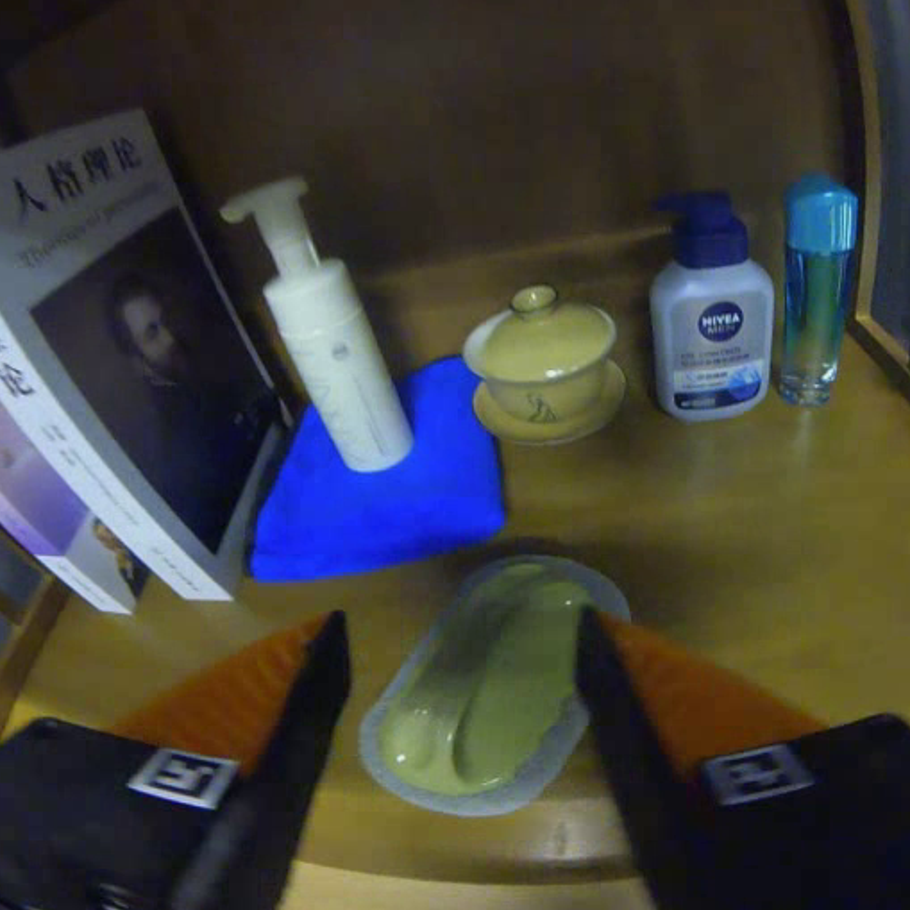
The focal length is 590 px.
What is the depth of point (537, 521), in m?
0.277
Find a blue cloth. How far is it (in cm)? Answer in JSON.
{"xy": [351, 522], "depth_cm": 27.4}
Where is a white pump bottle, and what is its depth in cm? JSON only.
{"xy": [310, 290], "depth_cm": 25.5}
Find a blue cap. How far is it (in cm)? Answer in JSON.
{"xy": [819, 201], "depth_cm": 21.5}
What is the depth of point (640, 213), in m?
0.318
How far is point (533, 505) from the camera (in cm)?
28.7
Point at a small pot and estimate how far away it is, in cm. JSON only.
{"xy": [540, 344], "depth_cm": 28.9}
